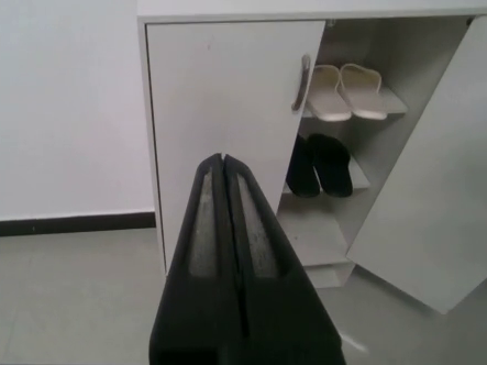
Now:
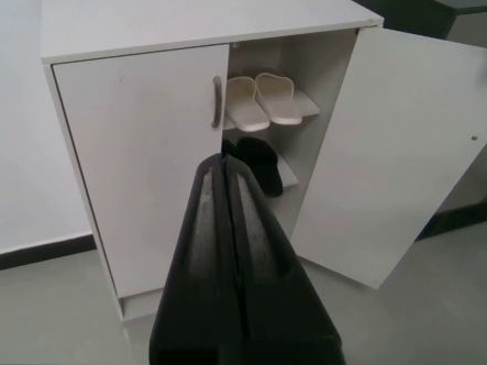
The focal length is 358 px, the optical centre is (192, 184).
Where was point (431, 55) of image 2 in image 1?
out of view
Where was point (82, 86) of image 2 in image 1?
[172, 50]
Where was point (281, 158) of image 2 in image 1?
[353, 158]
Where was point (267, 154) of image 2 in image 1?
[339, 152]
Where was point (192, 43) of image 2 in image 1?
[288, 16]
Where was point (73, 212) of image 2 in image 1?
[138, 188]
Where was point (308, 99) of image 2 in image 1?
[394, 96]
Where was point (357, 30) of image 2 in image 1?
[471, 18]
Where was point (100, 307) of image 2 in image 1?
[147, 283]
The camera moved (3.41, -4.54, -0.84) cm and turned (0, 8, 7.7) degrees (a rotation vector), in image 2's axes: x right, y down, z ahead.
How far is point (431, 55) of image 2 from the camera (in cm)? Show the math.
Same point in image 1: out of view, so can't triangulate
Depth ≈ 61.4 cm
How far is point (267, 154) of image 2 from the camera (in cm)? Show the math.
Same point in image 1: (339, 152)
Lens distortion: small
With the camera's turn undone = (339, 152) rotated by (0, -8, -7.7) degrees = (278, 138)
Disparity in y = 138 − 154 = -16 px
Pixels from centre = 138 − 184 = -46 px
Depth = (focal length × move down − pixels from centre × move ahead) ÷ disparity = (358 × (-4.54) − (-46) × (-0.84)) ÷ (-16) = (-1625.32 − 38.64) ÷ (-16) = -1663.96 ÷ (-16) = 104.0 cm
